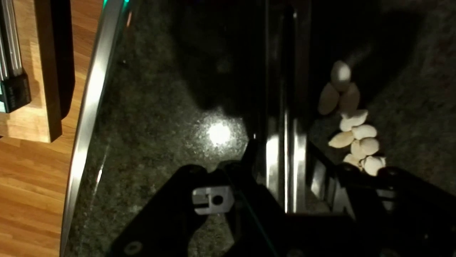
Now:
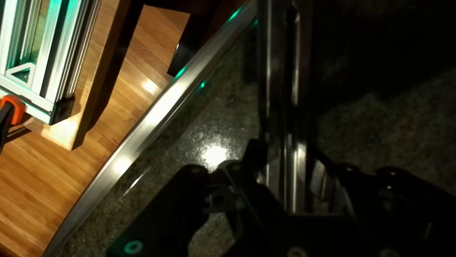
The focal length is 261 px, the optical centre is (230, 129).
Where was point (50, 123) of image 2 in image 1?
[7, 111]
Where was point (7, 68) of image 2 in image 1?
out of view
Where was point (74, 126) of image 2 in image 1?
[42, 111]
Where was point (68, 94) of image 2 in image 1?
[15, 70]
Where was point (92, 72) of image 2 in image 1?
[32, 32]
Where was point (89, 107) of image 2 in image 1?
[49, 81]
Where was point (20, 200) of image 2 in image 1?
[44, 240]
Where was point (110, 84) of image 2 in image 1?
[66, 53]
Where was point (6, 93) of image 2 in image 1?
out of view
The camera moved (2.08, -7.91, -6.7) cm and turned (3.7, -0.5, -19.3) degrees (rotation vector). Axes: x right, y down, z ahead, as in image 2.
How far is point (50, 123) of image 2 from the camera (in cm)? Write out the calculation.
In image 1: (7, 111)
Lens distortion: small
Without the rotation = (7, 111) rotated by (-3.7, 0.5, 19.3) degrees = (29, 57)
Parallax in y = 57 - 123 = -66 px
Pixels from centre = 57 - 129 = -72 px
Depth = (focal length * move down - pixels from centre * move ahead) / parallax = (261 * (-7.91) - (-72) * (-6.7)) / (-66) = (-2064.51 - 482.4) / (-66) = -2546.91 / (-66) = 38.6 cm
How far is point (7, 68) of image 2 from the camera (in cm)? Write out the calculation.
In image 1: out of view, so can't triangulate
Estimated depth ≈ 36.3 cm
